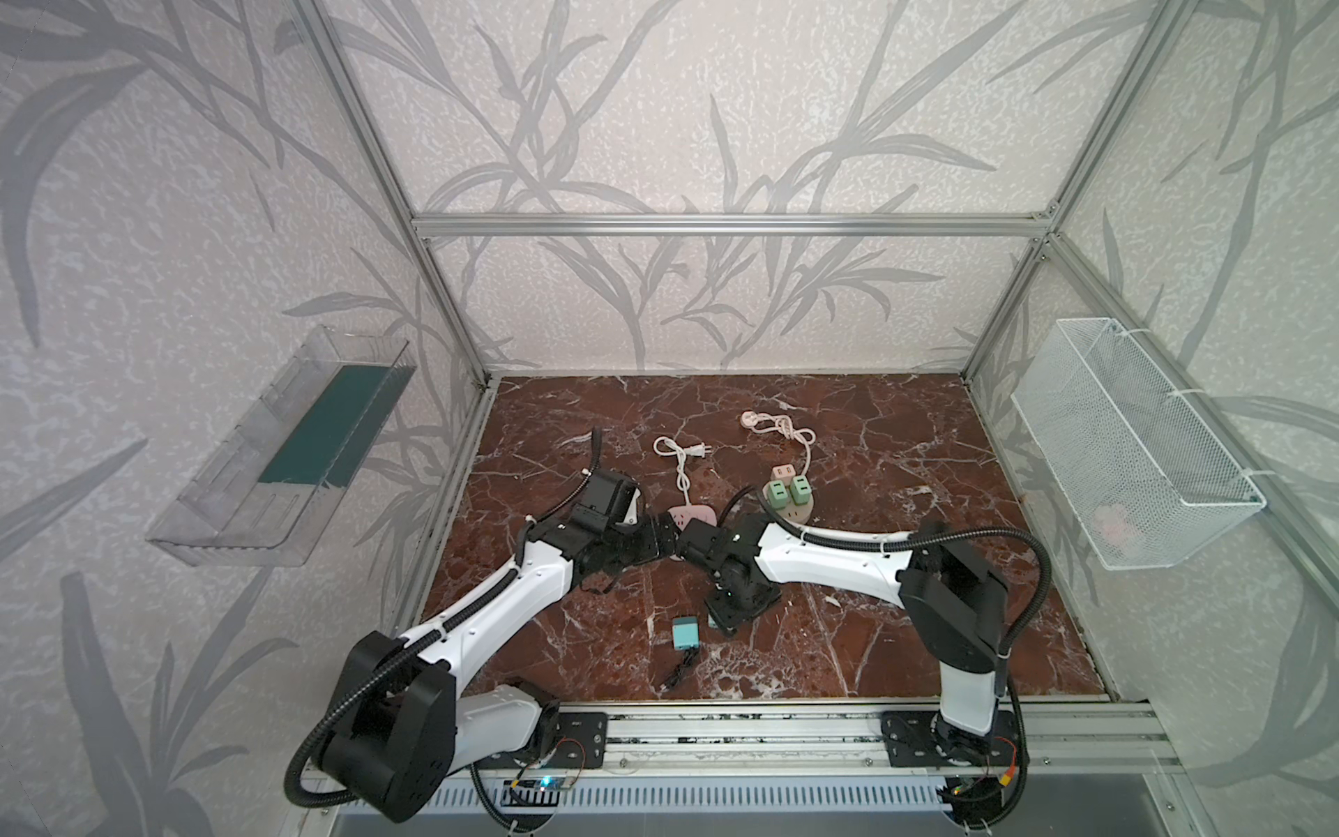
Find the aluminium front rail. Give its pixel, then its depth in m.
(1073, 739), 0.769 m
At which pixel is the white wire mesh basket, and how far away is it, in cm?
(1159, 502), 62.5 cm
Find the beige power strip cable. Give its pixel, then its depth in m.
(757, 421), 1.126 m
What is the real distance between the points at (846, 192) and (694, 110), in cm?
31.0
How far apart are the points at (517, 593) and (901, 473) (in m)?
0.817
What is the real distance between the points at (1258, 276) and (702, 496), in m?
0.861
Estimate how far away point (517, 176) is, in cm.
91.5
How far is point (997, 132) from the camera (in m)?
0.870
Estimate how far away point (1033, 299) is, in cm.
106.2
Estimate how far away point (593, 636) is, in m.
0.853
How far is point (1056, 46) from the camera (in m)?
0.772
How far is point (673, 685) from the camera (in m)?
0.797
